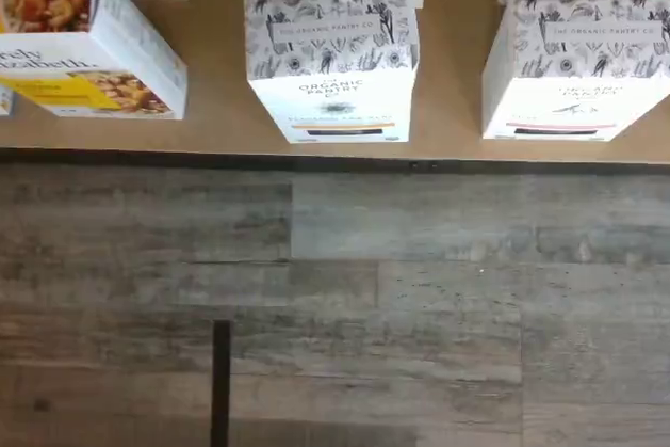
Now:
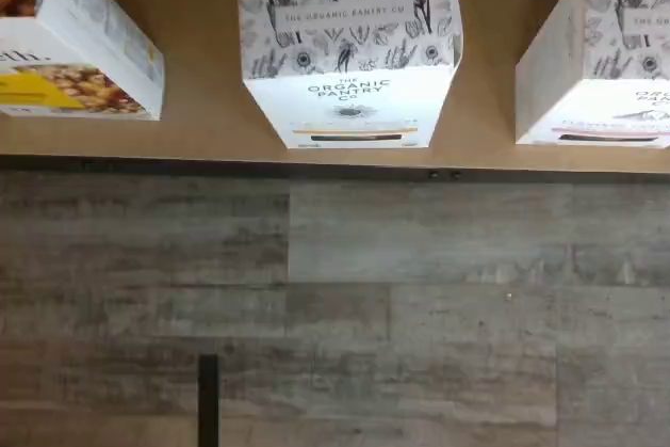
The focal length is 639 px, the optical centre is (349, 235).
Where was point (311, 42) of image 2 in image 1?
[300, 50]
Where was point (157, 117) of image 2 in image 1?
[180, 117]
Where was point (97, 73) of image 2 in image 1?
[133, 78]
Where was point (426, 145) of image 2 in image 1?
[406, 139]
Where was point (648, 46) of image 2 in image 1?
[564, 51]
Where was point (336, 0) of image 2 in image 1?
[319, 18]
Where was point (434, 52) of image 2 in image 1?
[396, 58]
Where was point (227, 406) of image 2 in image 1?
[237, 365]
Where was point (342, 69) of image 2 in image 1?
[325, 71]
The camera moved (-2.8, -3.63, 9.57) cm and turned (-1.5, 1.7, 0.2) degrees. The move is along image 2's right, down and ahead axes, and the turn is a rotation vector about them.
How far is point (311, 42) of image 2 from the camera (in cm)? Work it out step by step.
In image 1: (300, 50)
Lens distortion: small
Without the rotation = (300, 50) rotated by (1.5, -1.7, -0.2) degrees = (280, 31)
Parallax in x = 280 - 311 = -31 px
Pixels from centre = 280 - 349 = -69 px
Depth = (focal length * move right - pixels from centre * move ahead) / parallax = (639 * (-2.8) - (-69) * 9.57) / (-31) = (-1789.2 - (-660.33)) / (-31) = -1128.87 / (-31) = 36.4 cm
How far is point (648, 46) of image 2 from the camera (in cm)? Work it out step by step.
In image 1: (564, 51)
Lens distortion: small
Without the rotation = (564, 51) rotated by (1.5, -1.7, -0.2) degrees = (544, 34)
Parallax in x = 544 - 648 = -104 px
Pixels from centre = 544 - 349 = 195 px
Depth = (focal length * move right - pixels from centre * move ahead) / parallax = (639 * (-2.8) - 195 * 9.57) / (-104) = (-1789.2 - 1866.15) / (-104) = -3655.35 / (-104) = 35.1 cm
